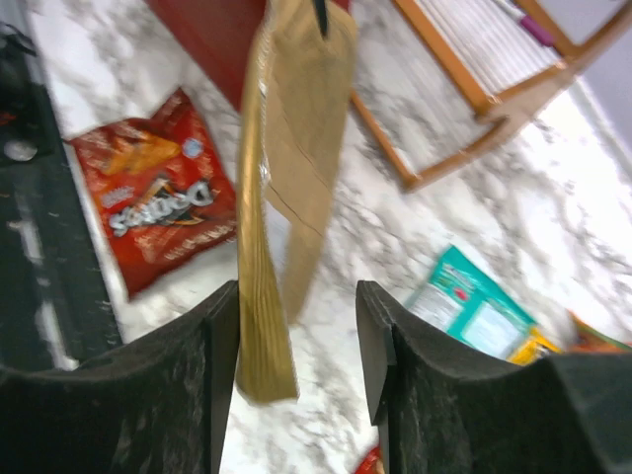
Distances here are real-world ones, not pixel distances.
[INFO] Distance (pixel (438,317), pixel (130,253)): 14.3 inches
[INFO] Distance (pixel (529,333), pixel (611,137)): 13.4 inches
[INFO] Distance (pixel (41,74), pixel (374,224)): 19.8 inches
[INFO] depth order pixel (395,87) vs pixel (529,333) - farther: Pixel (395,87)
